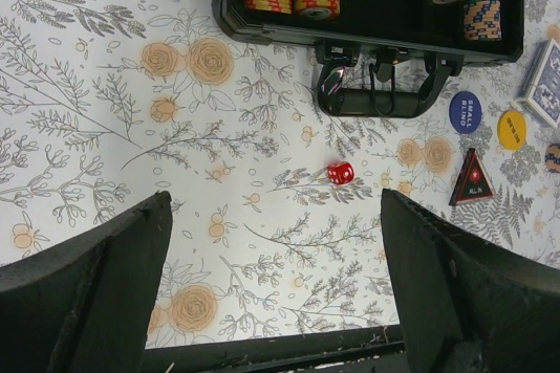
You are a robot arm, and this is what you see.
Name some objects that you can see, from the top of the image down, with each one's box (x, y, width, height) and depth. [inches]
- blue round button: [449, 91, 33, 43]; 17.9 in
- yellow round button: [498, 110, 29, 41]; 19.4 in
- black triangular button: [449, 149, 45, 56]; 18.0 in
- red die: [328, 162, 26, 23]; 14.7 in

